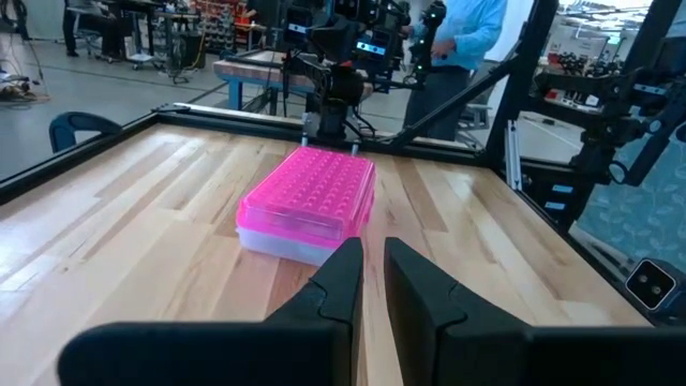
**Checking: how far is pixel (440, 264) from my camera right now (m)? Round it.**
Estimated at 0.41 meters.

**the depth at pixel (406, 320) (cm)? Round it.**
Maybe 8 centimeters.

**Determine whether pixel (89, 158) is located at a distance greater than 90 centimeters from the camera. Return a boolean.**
false

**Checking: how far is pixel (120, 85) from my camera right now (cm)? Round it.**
That's 373 centimeters.

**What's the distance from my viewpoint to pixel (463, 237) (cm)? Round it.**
That's 48 centimeters.

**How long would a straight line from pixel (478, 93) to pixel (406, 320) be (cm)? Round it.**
My estimate is 72 centimeters.

